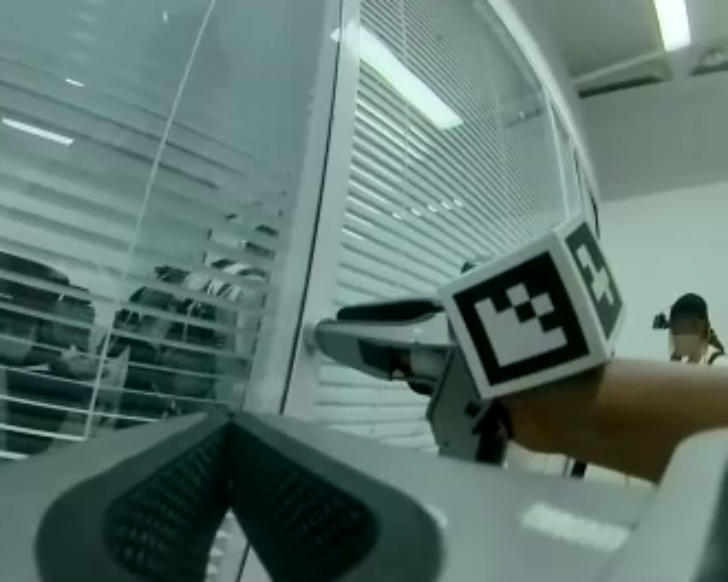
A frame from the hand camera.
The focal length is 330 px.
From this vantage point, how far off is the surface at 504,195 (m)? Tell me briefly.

About 0.664 m from the camera.

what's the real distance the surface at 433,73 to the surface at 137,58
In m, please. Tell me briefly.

Close to 0.470 m.

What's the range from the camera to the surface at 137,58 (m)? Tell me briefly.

About 0.187 m from the camera.

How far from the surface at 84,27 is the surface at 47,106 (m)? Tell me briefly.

It's about 0.082 m.

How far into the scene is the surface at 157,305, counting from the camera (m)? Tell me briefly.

Roughly 0.213 m.

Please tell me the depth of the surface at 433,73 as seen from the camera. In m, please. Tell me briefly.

Looks like 0.510 m.

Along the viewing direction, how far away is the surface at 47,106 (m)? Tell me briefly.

I'd estimate 0.139 m.

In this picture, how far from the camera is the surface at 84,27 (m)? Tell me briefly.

It's about 0.150 m away.

